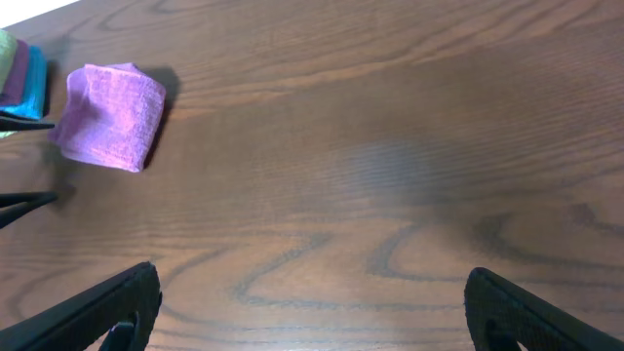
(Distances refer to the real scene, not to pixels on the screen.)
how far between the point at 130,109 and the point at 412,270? About 38.1 centimeters apart.
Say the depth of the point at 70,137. Depth: 41.5 centimeters.
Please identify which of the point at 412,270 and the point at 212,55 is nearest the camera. That's the point at 412,270.
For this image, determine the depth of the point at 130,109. Its depth is about 40.0 centimeters.
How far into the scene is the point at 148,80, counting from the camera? Around 39.8 centimeters.
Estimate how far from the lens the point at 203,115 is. I'd say 41.2 centimeters.
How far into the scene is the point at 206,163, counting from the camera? It's roughly 38.2 centimeters from the lens.
